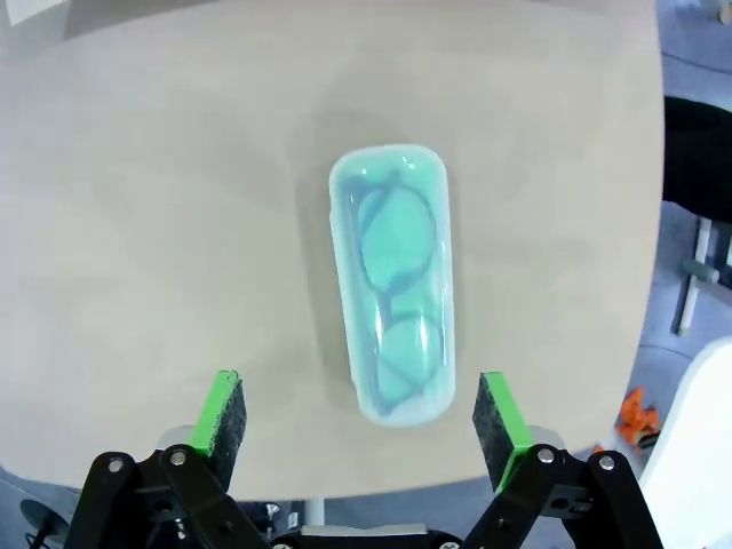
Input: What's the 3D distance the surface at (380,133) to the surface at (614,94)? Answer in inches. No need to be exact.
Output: 6 in
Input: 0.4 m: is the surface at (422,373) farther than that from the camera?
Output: No
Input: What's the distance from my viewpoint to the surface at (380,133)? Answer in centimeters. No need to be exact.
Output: 22 cm
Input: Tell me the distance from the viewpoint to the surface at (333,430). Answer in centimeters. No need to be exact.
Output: 28 cm
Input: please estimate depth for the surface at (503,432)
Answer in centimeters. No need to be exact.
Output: 11 cm
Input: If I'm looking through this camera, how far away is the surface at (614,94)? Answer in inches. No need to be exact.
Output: 9 in
